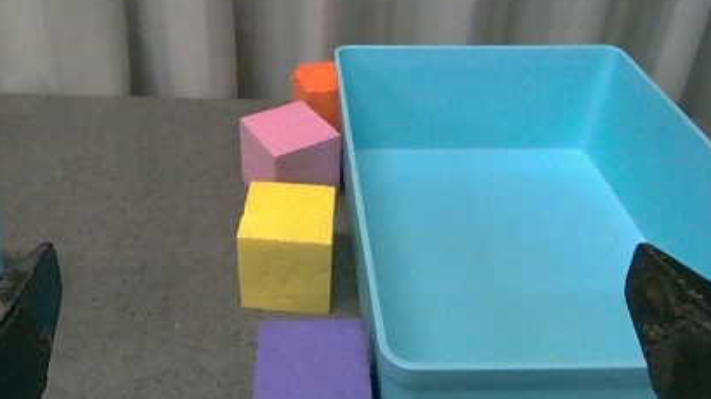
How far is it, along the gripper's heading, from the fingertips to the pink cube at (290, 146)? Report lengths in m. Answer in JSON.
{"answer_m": 0.361}

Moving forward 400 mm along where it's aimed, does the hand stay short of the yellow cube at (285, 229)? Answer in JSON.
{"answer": false}

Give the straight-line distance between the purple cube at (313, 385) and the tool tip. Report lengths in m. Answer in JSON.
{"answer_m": 0.268}

